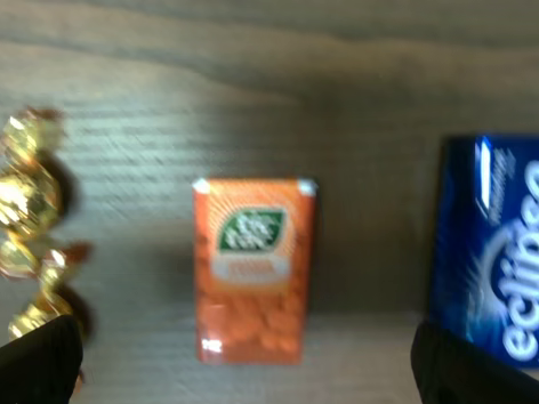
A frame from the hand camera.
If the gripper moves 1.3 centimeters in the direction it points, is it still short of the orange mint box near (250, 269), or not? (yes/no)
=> Yes
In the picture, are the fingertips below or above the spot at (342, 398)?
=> Above
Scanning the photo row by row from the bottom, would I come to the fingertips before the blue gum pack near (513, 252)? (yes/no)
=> Yes
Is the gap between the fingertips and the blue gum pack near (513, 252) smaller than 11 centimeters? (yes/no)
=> Yes
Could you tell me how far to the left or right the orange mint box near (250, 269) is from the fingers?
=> Right by 0.2 centimeters
